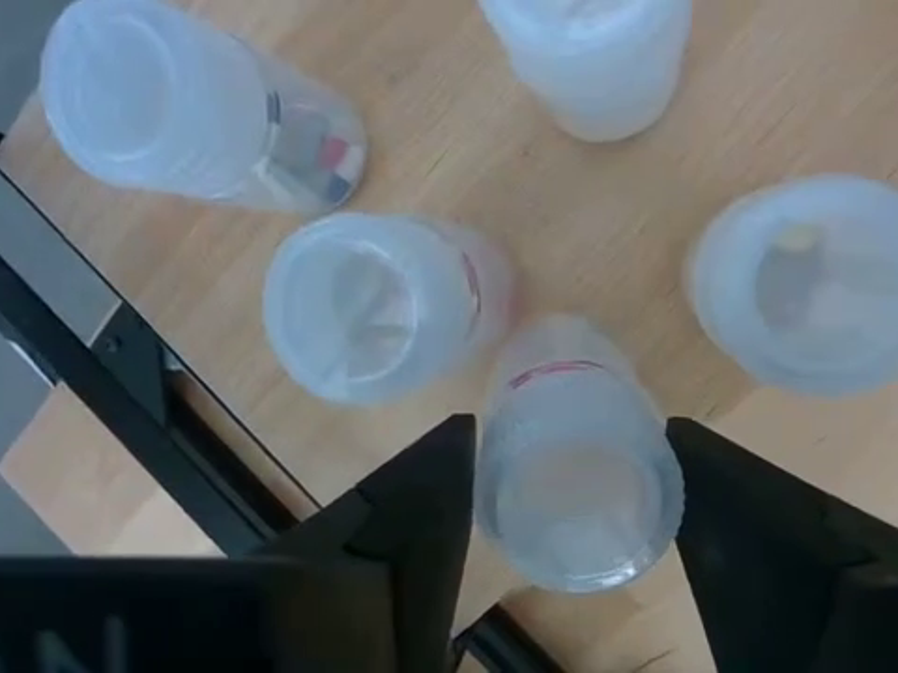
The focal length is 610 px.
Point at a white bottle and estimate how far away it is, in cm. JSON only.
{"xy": [186, 118], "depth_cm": 10.3}
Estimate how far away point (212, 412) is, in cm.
33.4
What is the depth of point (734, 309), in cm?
8.8
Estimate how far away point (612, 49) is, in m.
0.091
